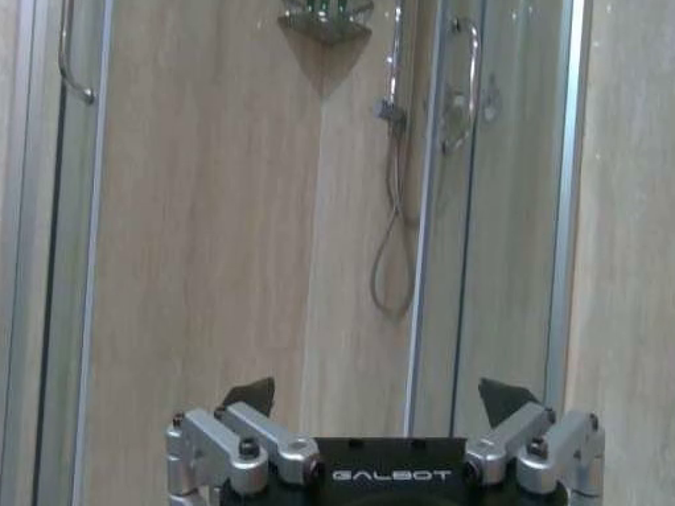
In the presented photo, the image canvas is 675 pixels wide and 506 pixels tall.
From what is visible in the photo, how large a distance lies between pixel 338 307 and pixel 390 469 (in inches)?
49.44

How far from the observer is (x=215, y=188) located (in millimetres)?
1283

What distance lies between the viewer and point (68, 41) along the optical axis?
2.130ft

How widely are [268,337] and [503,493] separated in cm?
133.6

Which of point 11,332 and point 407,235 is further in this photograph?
point 407,235

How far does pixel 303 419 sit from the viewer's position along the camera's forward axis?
1.482 m

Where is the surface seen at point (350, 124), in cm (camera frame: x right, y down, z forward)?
(4.6, -31.4, 140.7)

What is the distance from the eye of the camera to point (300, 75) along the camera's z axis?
4.763ft

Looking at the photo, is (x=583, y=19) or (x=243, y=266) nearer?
(x=583, y=19)

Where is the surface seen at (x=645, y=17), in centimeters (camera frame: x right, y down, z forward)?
(59.8, -34.2, 80.4)

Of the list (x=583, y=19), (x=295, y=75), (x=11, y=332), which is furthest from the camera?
(x=295, y=75)

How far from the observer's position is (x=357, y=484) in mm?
127

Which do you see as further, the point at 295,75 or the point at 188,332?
the point at 295,75

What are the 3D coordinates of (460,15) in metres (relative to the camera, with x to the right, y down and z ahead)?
(0.194, -0.280, 0.666)

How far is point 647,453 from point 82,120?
1.061 metres

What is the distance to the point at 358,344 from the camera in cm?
131.2

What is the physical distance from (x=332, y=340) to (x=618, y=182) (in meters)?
0.872

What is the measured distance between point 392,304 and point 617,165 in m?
0.613

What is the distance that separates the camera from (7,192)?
952mm

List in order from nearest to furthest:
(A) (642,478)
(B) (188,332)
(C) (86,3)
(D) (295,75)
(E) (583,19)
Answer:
1. (C) (86,3)
2. (A) (642,478)
3. (E) (583,19)
4. (B) (188,332)
5. (D) (295,75)

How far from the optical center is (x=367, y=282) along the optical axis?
1.303 m

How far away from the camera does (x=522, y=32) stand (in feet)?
3.203

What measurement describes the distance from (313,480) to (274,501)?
12mm
